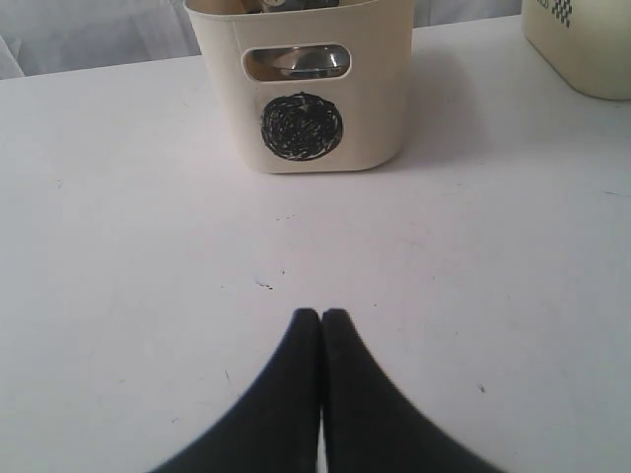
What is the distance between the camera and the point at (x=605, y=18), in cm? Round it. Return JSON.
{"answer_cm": 42}
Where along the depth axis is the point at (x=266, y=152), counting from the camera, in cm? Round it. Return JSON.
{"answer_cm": 41}
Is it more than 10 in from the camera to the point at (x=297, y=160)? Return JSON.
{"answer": true}
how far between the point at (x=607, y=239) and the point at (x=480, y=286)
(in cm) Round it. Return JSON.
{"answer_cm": 10}
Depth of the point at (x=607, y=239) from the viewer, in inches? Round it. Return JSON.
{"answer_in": 13}
